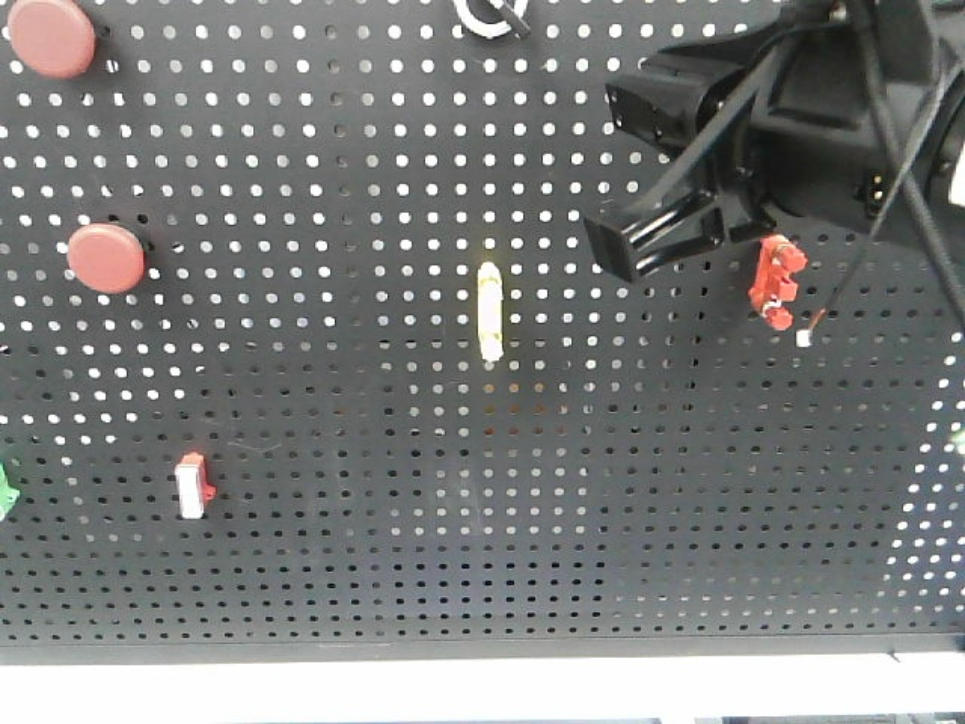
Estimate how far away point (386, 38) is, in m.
0.373
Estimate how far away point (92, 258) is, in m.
0.394
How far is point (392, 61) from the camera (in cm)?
37.7
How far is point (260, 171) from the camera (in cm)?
39.9
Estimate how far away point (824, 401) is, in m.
0.475
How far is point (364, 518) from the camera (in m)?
0.504
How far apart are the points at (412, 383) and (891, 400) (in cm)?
30.5
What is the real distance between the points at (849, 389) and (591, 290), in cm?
18.2
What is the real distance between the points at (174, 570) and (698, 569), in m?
0.372
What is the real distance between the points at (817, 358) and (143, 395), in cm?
41.9
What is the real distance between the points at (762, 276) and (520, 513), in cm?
21.8
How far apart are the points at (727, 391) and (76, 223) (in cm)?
39.4
